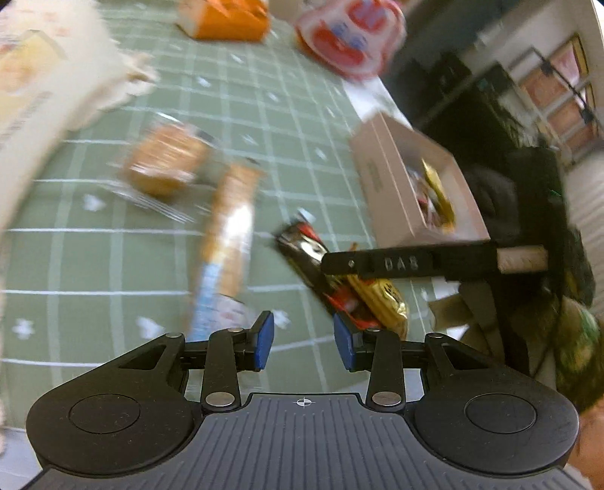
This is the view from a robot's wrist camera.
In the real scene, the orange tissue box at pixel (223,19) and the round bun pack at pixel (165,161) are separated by 32.9 centimeters, point to point.
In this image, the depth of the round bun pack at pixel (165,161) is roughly 18.7 centimeters.
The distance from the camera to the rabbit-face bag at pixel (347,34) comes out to 43.3 centimeters.
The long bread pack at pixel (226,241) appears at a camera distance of 19.5 centimeters.
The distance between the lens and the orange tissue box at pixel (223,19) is 32.3 centimeters.
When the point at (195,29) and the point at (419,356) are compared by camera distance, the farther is the point at (195,29).
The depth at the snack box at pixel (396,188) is 30.4 centimeters.
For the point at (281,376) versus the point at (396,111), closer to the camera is the point at (281,376).
